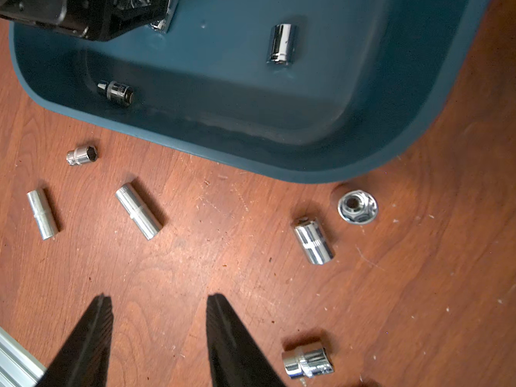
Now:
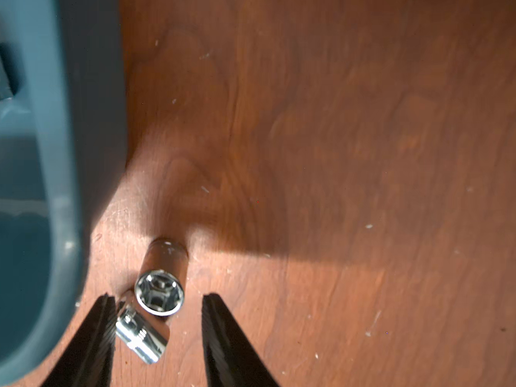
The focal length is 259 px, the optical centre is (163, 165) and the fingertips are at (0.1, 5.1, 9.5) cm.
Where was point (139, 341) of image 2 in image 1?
[312, 246]
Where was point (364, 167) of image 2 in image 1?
out of view
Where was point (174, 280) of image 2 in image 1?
[373, 200]
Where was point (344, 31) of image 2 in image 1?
out of view
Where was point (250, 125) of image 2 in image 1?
[450, 123]
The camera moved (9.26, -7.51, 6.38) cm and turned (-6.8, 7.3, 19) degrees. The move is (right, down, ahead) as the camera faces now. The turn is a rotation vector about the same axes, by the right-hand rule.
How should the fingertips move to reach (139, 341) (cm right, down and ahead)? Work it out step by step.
Match in image 1: (312, 246)
Lens distortion: small
Corrected for the turn = (312, 246) rotated by (6.8, -7.3, -19) degrees = (281, 167)
Disparity in y = 167 - 341 = -174 px
Pixels from centre = 167 - 165 = 2 px
Depth = (focal length × move down - pixels from centre × move ahead) / disparity = (259 × (-7.51) - 2 × 6.38) / (-174) = (-1945.09 - 12.76) / (-174) = -1957.85 / (-174) = 11.3 cm
Right of the camera ≈ -1.1 cm
Down from the camera ≈ 7.2 cm
Offset = (right, down, depth) - fingertips = (-1.1, 7.2, 11.3) - (0.1, 5.1, 9.5) = (-1.2, 2.1, 1.8) cm
Would closing now pinch that exact spot? no
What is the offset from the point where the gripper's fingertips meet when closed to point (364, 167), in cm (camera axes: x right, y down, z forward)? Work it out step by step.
Match in image 1: out of view, so can't triangulate
Depth ≈ 9.2 cm
Right of the camera = (x - centre x) × depth / focal length = (364 - 163) × 9.2 / 259 = 7.1 cm
Down from the camera = (y - centre y) × depth / focal length = (167 - 165) × 9.2 / 259 = 0.1 cm
Offset = (right, down, depth) - fingertips = (7.1, 0.1, 9.2) - (0.1, 5.1, 9.5) = (7.0, -5.0, -0.3) cm
Would closing now pinch that exact spot? no
